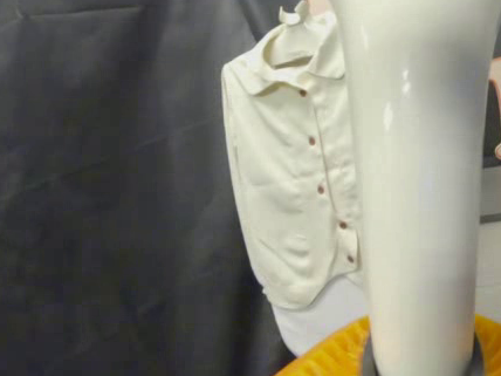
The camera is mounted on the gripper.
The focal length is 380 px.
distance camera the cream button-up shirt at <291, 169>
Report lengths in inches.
Around 29.4 inches.
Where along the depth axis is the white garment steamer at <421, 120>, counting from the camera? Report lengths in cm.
Around 8.0 centimetres.
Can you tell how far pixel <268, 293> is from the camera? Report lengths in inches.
Around 33.3 inches.
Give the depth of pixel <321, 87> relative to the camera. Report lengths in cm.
Around 68.0 centimetres.
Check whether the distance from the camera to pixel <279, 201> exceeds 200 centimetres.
No.
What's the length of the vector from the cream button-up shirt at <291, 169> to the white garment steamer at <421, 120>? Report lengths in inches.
Around 26.3 inches.
